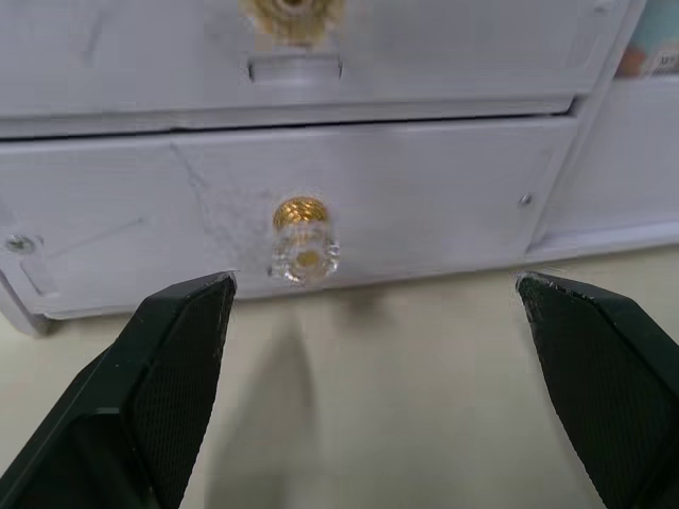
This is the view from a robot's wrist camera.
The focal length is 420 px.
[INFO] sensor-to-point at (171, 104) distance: 8.8 centimetres
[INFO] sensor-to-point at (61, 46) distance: 7.8 centimetres
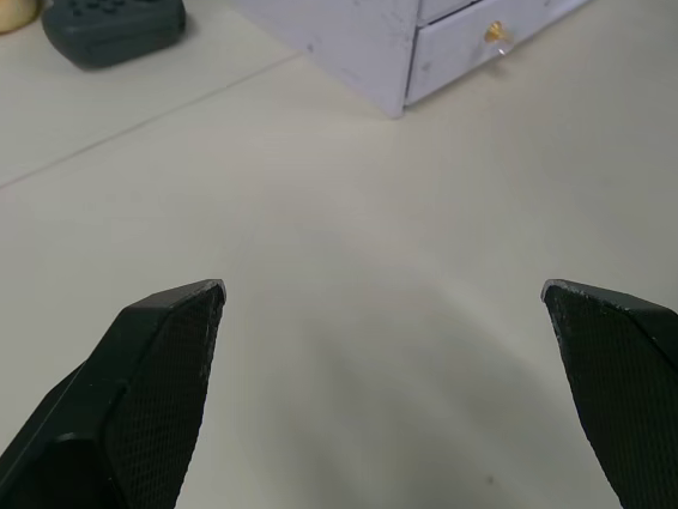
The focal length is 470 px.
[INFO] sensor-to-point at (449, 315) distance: 22.5 centimetres
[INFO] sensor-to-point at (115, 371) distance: 6.2 centimetres
